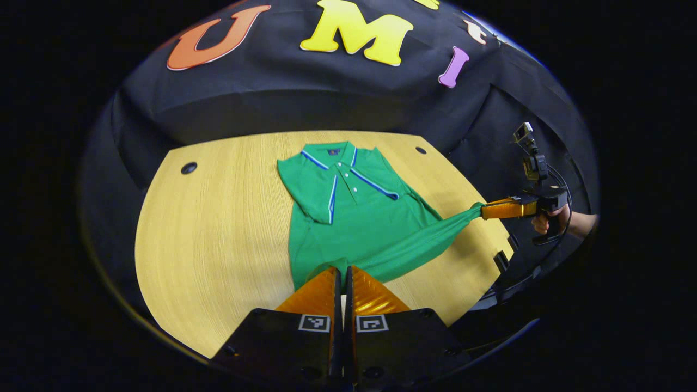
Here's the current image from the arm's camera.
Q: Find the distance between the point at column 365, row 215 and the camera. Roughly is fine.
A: ~34 centimeters
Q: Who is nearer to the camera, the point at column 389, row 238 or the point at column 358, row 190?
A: the point at column 389, row 238
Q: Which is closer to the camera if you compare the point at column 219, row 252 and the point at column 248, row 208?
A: the point at column 219, row 252
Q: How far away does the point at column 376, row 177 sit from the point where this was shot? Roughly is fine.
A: ~43 centimeters
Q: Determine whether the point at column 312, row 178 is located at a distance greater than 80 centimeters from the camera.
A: nope
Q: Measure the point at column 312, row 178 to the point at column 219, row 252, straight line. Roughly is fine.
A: ~26 centimeters
